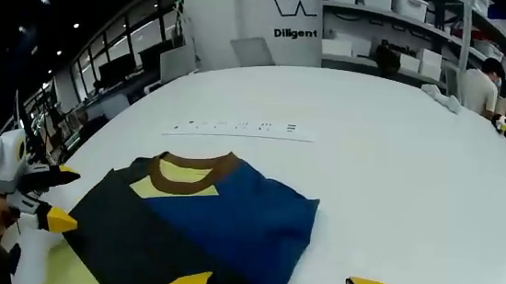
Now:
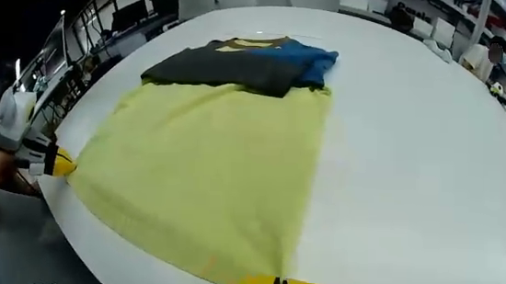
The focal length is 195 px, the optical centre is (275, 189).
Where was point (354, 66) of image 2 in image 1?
[348, 227]
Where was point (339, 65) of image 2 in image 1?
[316, 238]
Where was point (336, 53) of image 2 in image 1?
[310, 214]
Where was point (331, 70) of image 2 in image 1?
[298, 265]
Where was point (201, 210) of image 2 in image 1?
out of view
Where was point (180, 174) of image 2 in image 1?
out of view
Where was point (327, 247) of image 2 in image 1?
out of view
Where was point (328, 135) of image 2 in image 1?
out of view
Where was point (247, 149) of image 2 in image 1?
out of view
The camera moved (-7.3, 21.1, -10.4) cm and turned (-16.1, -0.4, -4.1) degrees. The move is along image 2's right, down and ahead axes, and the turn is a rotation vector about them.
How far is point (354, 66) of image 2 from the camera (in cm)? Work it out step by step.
Match in image 1: (348, 227)
Lens distortion: too large to triangulate
Estimated depth ≈ 27.5 cm
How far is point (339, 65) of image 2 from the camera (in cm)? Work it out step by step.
Match in image 1: (316, 238)
Lens distortion: too large to triangulate
Estimated depth ≈ 27.1 cm
